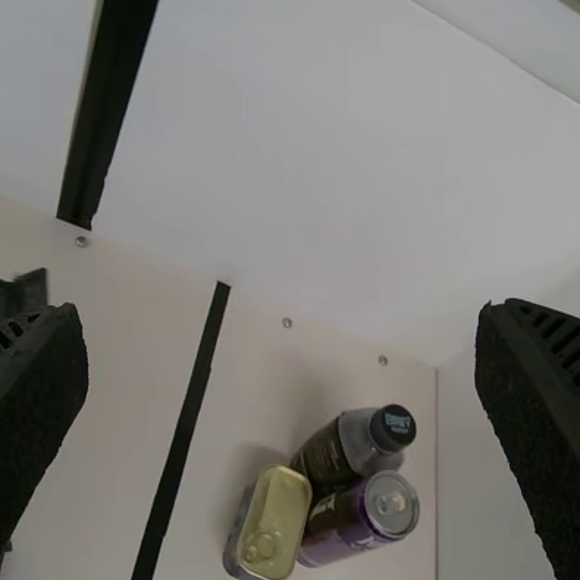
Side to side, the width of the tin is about two inches.
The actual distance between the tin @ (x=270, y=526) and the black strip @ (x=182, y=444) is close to five inches.
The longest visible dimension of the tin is four inches.
